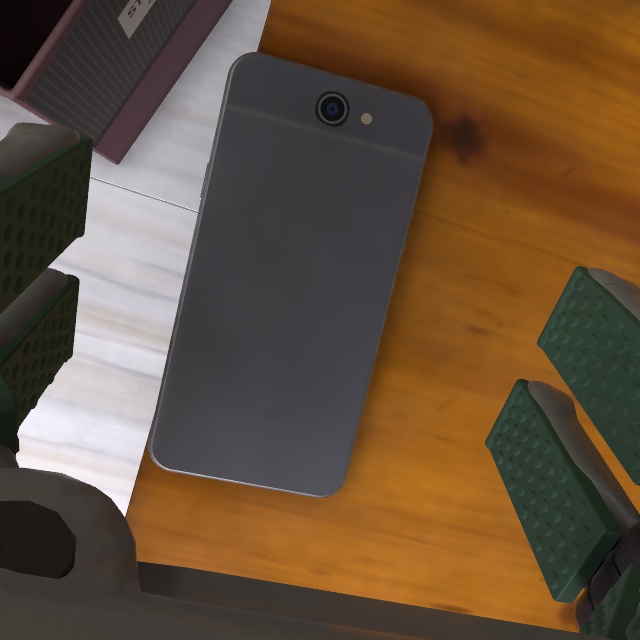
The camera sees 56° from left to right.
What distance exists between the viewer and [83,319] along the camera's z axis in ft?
2.905

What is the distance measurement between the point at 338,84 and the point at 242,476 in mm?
150

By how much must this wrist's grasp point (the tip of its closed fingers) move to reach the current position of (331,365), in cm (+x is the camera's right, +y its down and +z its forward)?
(0.5, 1.7, 10.2)

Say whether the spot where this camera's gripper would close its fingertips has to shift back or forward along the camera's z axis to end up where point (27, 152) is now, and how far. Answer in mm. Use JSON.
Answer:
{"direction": "back", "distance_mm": 33}

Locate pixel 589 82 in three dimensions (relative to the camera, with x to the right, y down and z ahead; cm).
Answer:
(10.6, -9.3, 23.8)

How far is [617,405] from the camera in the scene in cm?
10.6

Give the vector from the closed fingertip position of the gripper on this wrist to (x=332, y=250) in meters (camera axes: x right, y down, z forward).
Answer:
(0.005, -0.026, 0.097)

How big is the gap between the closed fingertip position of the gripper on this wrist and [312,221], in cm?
10.1

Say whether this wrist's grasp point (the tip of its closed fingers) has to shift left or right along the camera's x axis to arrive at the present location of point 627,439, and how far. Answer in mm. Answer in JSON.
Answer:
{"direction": "right", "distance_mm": 52}

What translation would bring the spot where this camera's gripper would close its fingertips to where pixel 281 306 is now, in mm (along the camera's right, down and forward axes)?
(-14, -5, 97)

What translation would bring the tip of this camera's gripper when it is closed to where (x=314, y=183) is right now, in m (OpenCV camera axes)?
(-0.001, -0.050, 0.093)

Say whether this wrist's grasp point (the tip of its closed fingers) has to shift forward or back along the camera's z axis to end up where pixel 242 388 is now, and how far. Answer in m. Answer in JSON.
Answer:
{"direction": "forward", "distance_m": 0.099}

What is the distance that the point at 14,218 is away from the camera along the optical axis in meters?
0.089

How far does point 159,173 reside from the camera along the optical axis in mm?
874

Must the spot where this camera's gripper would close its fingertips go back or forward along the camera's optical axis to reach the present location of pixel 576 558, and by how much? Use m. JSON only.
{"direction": "back", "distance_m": 0.020}

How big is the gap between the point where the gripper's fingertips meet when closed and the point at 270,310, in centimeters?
9.8

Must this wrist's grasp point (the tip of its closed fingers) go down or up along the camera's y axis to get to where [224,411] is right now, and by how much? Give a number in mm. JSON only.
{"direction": "down", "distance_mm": 34}

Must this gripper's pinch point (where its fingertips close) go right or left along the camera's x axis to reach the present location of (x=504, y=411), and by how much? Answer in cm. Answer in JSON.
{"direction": "right", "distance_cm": 4.5}

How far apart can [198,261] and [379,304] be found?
0.227 feet

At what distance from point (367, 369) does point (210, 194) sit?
88 millimetres
